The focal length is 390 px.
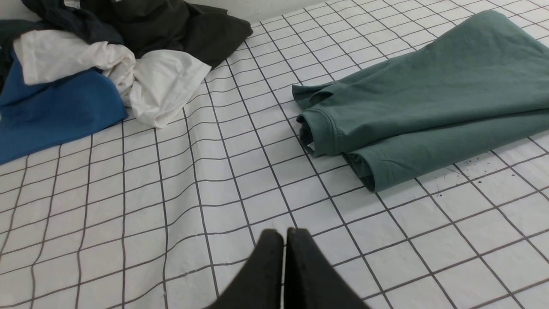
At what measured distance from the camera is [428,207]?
15.80 inches

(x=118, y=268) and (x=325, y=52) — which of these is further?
(x=325, y=52)

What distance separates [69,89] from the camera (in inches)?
24.13

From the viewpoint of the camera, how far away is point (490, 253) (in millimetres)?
354

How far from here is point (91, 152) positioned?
1.875 feet

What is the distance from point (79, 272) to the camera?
1.364 ft

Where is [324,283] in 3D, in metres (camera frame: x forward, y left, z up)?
(0.083, -0.010, -0.027)

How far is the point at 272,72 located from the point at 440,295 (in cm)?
43.3

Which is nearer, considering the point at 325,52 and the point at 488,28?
the point at 488,28

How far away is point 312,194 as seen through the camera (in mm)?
439

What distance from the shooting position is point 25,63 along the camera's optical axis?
0.60 metres

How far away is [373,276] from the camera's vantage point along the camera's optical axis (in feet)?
1.17

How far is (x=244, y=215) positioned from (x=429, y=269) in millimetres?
196

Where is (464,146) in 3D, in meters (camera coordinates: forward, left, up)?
(0.418, -0.202, 0.014)

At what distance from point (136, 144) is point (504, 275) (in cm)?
47.9

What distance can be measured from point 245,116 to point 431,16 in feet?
1.29

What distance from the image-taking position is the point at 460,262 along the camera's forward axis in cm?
35.3

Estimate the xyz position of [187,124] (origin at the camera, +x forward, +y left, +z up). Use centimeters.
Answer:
(57.9, 13.4, 5.2)

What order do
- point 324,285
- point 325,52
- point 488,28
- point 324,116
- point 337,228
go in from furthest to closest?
1. point 325,52
2. point 488,28
3. point 324,116
4. point 337,228
5. point 324,285

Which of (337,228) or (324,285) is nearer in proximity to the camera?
(324,285)

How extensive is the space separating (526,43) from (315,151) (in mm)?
320

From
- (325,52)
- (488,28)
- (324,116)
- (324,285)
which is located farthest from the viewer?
(325,52)

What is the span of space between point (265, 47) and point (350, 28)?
159 mm
